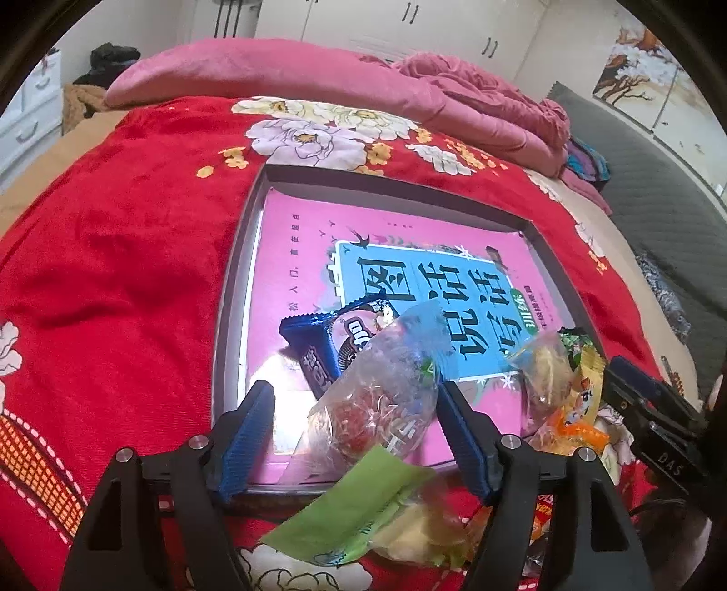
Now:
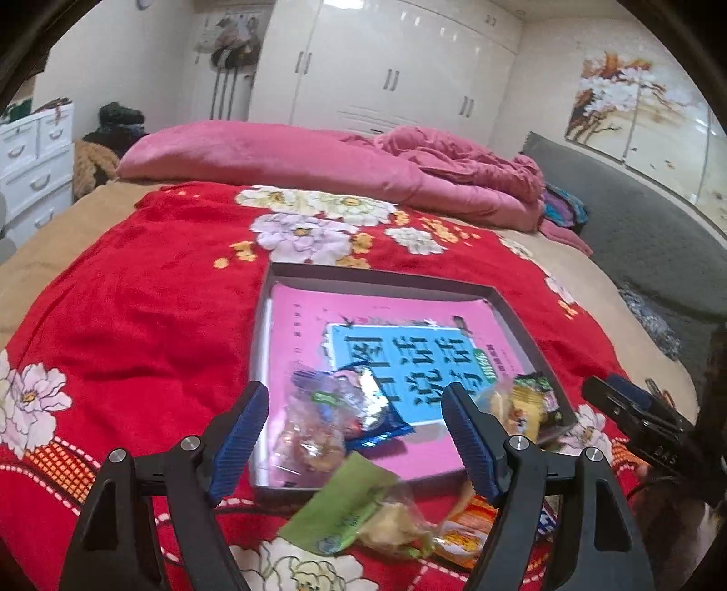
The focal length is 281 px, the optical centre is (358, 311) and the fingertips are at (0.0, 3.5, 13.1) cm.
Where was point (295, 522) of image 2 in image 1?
[285, 531]
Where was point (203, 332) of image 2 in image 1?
[170, 252]
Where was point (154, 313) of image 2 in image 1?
[114, 234]
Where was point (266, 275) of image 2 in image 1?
[258, 179]
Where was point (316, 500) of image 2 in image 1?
[316, 507]
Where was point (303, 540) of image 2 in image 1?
[295, 552]
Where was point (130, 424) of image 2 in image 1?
[73, 383]
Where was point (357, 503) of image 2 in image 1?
[375, 507]
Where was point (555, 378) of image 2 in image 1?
[597, 336]
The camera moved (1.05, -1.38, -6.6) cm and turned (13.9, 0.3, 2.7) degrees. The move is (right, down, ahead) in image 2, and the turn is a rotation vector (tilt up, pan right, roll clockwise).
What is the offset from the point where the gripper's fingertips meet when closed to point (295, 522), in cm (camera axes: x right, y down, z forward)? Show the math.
Same point in image 1: (285, 531)
Lens distortion: significant, but it mostly cancels in the depth
Corrected for the turn = (285, 531) rotated by (-13.9, -0.3, -2.7) degrees = (278, 675)
Shift in y = 675 - 522 = 153 px
Pixels from centre = 675 - 311 = 364 px
Depth = (focal length * move down - pixels from centre * move ahead) / shift = (281 * (-1.38) - 364 * (-6.6)) / 153 = (-387.78 - (-2402.4)) / 153 = 2014.62 / 153 = 13.2 cm
Right of the camera ≈ -3.8 cm
Down from the camera ≈ 12.8 cm
Offset = (right, down, depth) - fingertips = (-3.8, 12.8, 13.2) - (0.0, 3.5, 13.1) = (-3.8, 9.3, 0.1) cm
Would closing now pinch that exact spot? no
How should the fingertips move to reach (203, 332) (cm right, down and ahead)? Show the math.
Same point in image 1: (170, 252)
Lens distortion: too large to triangulate
Depth ≈ 22.7 cm
Right of the camera ≈ -14.0 cm
Down from the camera ≈ 1.8 cm
Offset = (right, down, depth) - fingertips = (-14.0, 1.8, 22.7) - (0.0, 3.5, 13.1) = (-14.0, -1.7, 9.6) cm
Would closing now pinch that exact spot? no
